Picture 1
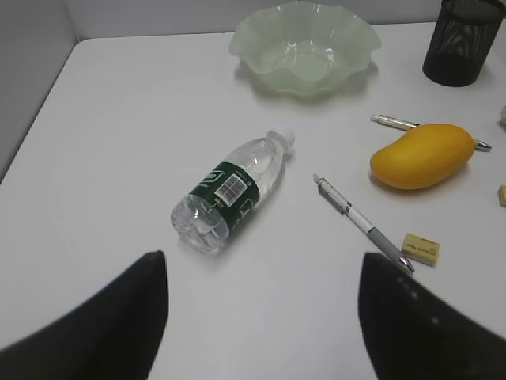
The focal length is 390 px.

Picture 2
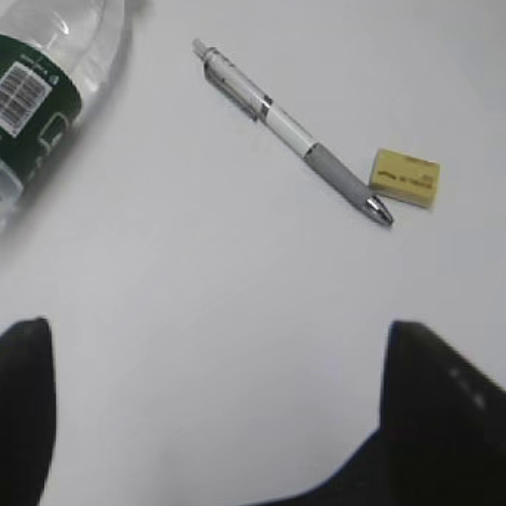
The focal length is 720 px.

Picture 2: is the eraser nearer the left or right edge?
Right

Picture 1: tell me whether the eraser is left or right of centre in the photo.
Right

